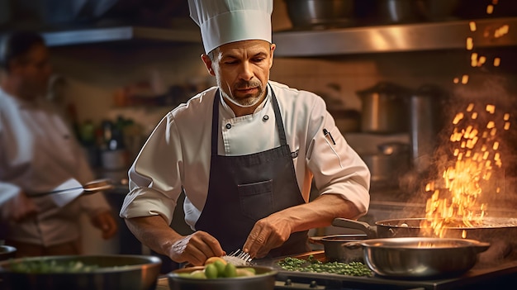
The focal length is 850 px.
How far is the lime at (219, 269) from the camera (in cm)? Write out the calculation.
Opposite edges: (219, 260), (219, 276)
Real size ≈ 3.4 cm
Size in pixels = 276 - 260 = 16 px
Distance from the camera = focal length · real size / size in pixels = 850 · 3.4 / 16 = 180.6 cm
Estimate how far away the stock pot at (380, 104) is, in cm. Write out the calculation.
Opposite edges: (356, 93), (410, 93)
Real size ≈ 28.8 cm
Size in pixels = 410 - 356 = 54 px
Distance from the camera = focal length · real size / size in pixels = 850 · 28.8 / 54 = 453.3 cm
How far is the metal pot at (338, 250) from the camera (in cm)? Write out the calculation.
Opposite edges: (309, 239), (367, 239)
Real size ≈ 16.7 cm
Size in pixels = 367 - 309 = 58 px
Distance from the camera = focal length · real size / size in pixels = 850 · 16.7 / 58 = 244.7 cm
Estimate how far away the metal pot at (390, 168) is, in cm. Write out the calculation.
Opposite edges: (362, 157), (411, 157)
Real size ≈ 25.0 cm
Size in pixels = 411 - 362 = 49 px
Distance from the camera = focal length · real size / size in pixels = 850 · 25.0 / 49 = 433.7 cm
